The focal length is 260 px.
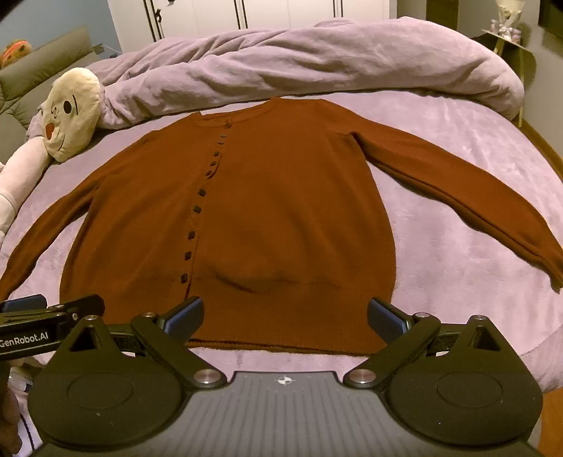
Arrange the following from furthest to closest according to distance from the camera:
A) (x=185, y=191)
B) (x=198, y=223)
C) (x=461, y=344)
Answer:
(x=185, y=191)
(x=198, y=223)
(x=461, y=344)

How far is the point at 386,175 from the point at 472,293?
7.70 inches

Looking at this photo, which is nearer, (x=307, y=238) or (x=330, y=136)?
(x=307, y=238)

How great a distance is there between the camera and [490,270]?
0.223 meters

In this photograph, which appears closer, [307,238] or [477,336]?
[477,336]

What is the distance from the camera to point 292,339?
0.739 ft

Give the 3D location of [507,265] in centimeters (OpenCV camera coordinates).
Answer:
(25.7, 3.4, 22.0)

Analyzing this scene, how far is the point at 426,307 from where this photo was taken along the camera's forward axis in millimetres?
221

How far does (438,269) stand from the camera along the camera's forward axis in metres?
0.241

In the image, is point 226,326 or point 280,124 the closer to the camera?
point 226,326

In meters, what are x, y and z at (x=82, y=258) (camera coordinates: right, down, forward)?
(-0.317, 0.033, 0.320)

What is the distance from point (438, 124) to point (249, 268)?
45.9 centimetres

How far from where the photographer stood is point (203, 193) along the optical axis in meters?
0.351

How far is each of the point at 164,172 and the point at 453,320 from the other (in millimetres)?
472

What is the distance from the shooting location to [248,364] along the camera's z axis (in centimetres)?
21.8

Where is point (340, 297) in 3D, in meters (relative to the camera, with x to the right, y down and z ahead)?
(0.054, 0.058, 0.245)

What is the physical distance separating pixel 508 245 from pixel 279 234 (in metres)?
0.283

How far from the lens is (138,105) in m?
0.587

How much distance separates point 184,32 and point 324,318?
101.79 inches

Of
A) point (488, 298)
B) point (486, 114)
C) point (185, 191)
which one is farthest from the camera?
point (486, 114)

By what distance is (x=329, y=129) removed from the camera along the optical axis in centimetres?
41.9

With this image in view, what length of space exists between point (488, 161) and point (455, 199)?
0.172 metres

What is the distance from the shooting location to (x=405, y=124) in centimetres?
42.9
